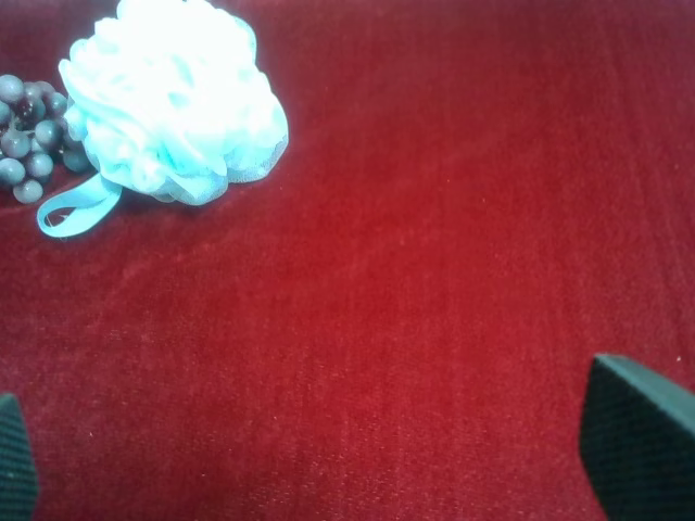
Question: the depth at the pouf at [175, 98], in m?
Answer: Estimated at 0.396 meters.

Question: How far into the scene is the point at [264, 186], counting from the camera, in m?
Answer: Roughly 0.476 meters from the viewpoint.

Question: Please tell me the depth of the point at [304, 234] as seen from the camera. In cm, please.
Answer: 45.1 centimeters.

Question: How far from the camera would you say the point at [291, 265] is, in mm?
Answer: Its depth is about 437 millimeters.

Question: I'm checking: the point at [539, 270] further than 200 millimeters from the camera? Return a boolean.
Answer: true

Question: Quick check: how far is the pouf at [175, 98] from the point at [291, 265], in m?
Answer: I get 0.124 meters.

